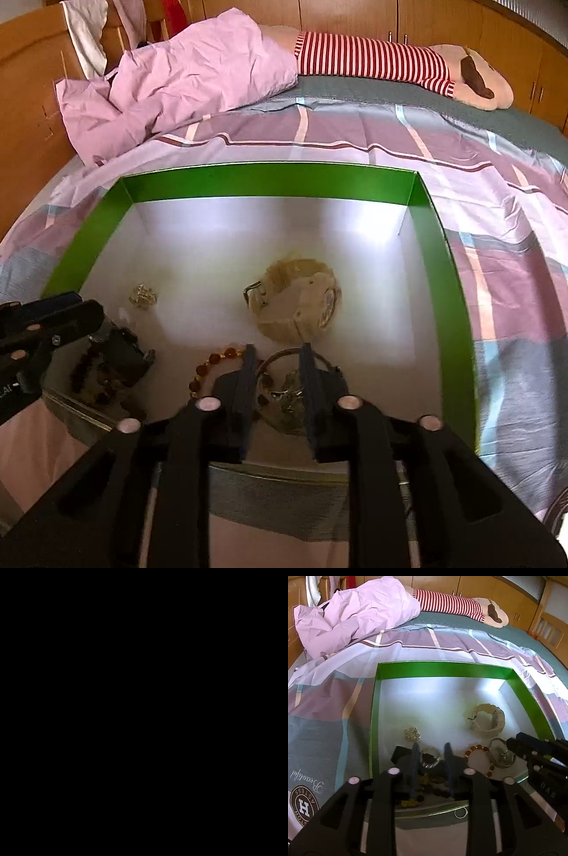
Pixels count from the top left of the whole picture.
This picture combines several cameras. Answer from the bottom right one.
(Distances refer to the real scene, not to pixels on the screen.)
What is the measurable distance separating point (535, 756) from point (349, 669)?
376 millimetres

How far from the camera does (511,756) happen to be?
18.9 centimetres

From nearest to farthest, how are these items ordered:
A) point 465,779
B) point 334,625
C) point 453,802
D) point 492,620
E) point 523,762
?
point 465,779
point 453,802
point 523,762
point 334,625
point 492,620

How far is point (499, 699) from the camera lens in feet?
0.90

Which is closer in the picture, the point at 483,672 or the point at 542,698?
the point at 483,672

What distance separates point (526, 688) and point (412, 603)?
564 millimetres

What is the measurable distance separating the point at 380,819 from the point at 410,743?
15.5cm

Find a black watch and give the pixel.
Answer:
[399,753]

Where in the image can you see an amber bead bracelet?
(478, 759)

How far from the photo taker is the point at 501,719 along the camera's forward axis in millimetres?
195

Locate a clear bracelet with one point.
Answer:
(430,759)

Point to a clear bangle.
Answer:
(503,754)

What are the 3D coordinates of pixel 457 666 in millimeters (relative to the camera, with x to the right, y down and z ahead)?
(52, -87, 216)

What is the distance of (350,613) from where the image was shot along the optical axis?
30.7cm

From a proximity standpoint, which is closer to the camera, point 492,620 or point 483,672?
point 483,672

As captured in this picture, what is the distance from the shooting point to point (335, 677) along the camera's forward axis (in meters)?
0.23

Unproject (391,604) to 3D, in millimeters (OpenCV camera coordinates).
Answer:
(-147, -433, 366)

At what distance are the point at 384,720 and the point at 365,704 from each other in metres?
0.05

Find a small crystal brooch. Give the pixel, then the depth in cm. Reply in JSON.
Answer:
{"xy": [412, 734], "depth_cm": 19.8}

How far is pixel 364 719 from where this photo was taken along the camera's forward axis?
0.687ft

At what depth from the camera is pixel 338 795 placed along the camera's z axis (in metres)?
0.05

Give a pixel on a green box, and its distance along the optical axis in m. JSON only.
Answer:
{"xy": [443, 667], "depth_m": 0.215}

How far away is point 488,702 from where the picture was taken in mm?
264
